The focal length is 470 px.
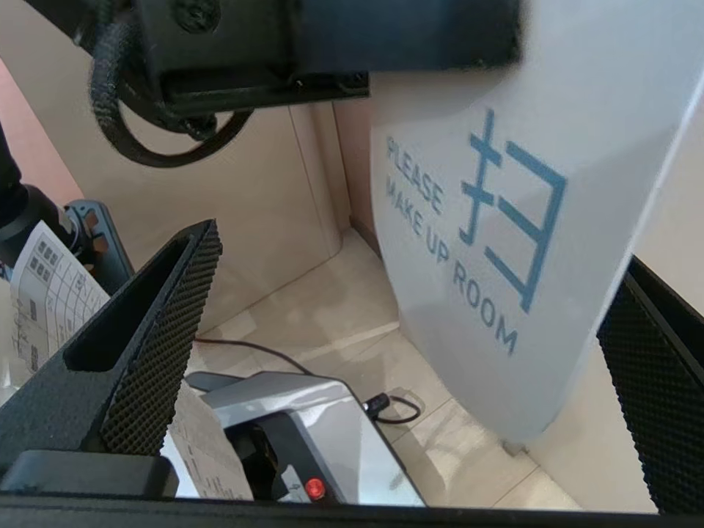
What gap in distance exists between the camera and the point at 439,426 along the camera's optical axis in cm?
91.8

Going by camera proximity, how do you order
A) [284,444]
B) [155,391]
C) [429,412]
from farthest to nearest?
1. [429,412]
2. [284,444]
3. [155,391]

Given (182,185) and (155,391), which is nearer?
(155,391)

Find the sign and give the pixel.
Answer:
[544, 147]

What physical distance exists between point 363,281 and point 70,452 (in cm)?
108.8

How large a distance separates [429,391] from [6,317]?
0.851m

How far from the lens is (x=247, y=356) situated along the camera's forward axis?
1.064 meters

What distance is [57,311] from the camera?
0.884ft

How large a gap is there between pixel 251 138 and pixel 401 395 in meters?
0.588

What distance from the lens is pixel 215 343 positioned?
1.088 metres

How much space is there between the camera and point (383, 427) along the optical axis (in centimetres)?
93.4

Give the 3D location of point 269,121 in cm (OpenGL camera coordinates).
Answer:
(-15.3, 26.1, -86.2)

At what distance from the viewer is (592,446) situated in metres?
0.656

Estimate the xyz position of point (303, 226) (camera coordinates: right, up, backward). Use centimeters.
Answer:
(-11.4, 8.6, -108.3)

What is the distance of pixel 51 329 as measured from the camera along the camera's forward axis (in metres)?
0.253

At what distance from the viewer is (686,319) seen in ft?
0.286

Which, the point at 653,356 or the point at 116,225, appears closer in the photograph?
the point at 653,356

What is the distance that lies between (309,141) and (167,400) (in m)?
0.903
